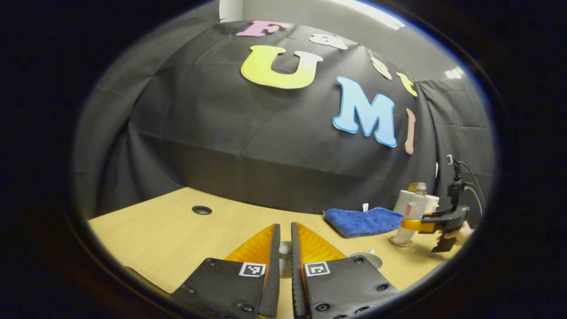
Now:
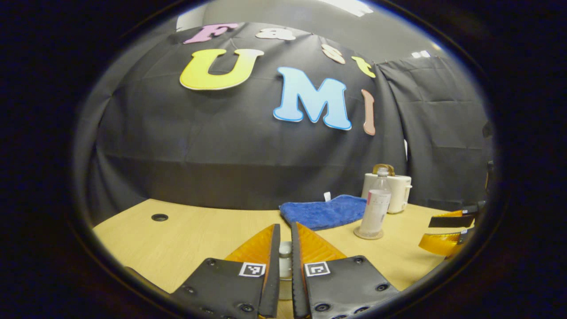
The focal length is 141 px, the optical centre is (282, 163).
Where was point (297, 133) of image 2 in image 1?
[351, 143]
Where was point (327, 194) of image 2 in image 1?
[365, 205]
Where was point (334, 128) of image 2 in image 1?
[382, 144]
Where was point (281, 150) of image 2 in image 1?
[336, 158]
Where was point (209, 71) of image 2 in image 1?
[272, 68]
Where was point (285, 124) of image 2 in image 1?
[342, 134]
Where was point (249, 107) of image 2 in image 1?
[312, 111]
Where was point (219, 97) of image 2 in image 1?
[282, 95]
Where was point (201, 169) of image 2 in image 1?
[256, 165]
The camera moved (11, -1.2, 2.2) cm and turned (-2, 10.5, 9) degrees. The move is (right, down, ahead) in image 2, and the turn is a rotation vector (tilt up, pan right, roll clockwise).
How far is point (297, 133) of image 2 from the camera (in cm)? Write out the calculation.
Same point in image 1: (351, 143)
Lens distortion: too large to triangulate
Estimated depth ≈ 54.9 cm
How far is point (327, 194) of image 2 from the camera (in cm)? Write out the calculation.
Same point in image 1: (365, 205)
Lens distortion: too large to triangulate
Estimated depth ≈ 60.0 cm
